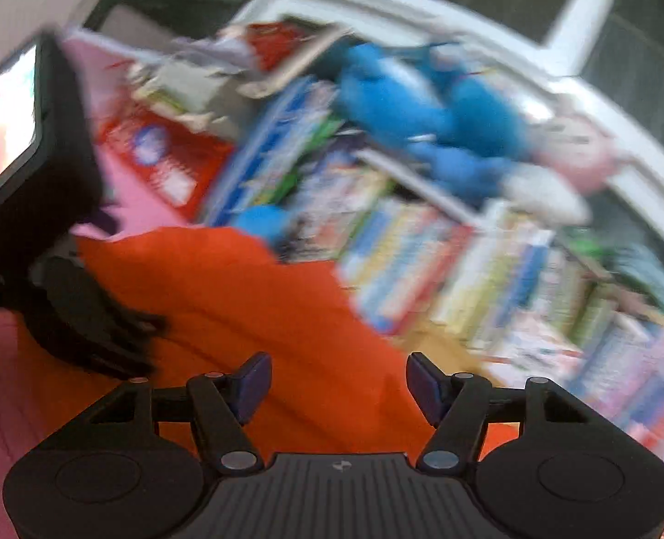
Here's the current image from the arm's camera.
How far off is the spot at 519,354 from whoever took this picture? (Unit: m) Around 0.392 m.
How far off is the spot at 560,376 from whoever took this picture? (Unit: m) Around 0.377 m.
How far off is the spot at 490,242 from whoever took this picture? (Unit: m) Around 0.465 m.
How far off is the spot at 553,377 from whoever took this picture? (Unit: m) Around 0.379 m.
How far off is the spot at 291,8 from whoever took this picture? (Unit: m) Around 0.682 m.
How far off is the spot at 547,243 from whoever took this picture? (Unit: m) Around 0.440 m.
